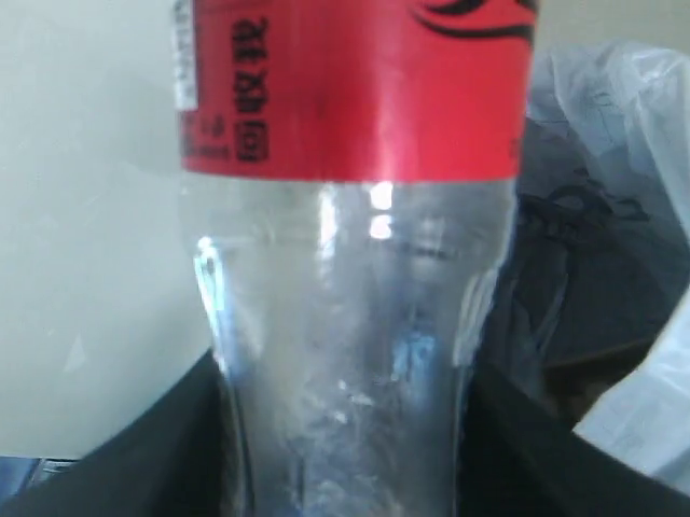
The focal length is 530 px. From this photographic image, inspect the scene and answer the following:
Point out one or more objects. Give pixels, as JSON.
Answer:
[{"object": "bag", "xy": [604, 205]}]

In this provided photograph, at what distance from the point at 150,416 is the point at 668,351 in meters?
0.15

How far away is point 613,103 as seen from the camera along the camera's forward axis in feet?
0.72

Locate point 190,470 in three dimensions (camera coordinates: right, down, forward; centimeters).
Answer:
(-2.2, 3.4, 7.8)

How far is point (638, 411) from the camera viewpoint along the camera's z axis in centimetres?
17.1

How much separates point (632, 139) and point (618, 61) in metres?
0.03

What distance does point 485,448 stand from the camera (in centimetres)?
8.2

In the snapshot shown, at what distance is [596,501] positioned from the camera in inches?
2.41

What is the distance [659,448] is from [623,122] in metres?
0.12

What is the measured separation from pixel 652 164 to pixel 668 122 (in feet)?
0.10

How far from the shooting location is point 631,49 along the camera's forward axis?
21.9 centimetres

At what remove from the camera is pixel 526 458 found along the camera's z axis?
0.07 m

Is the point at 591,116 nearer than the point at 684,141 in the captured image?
No

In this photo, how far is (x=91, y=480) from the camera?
66 millimetres

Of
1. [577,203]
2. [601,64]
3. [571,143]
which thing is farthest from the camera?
[577,203]

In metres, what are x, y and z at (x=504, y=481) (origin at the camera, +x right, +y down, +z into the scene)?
(0.022, 0.034, 0.074)

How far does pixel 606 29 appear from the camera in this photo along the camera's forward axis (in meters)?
0.47

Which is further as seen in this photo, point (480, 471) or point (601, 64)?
point (601, 64)
